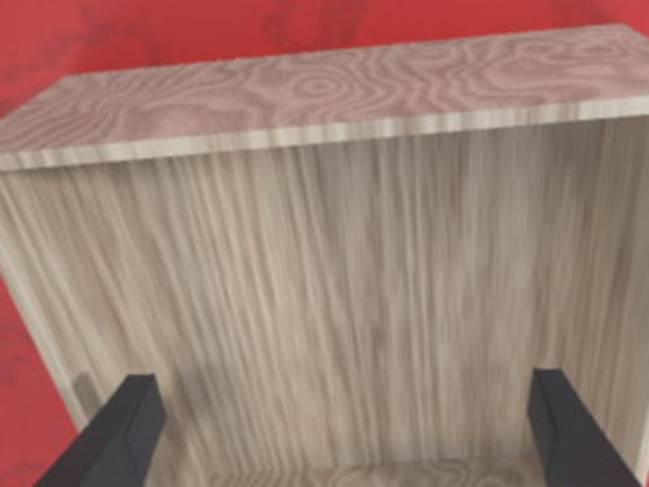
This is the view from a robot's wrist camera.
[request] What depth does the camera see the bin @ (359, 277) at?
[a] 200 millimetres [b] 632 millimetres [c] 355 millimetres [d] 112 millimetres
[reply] a
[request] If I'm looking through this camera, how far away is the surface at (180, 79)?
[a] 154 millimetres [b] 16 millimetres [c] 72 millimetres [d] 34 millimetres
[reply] a
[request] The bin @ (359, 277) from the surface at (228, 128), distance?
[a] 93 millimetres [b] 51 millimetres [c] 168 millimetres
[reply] a
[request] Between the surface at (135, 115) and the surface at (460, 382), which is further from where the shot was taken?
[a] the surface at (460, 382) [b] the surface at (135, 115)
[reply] a
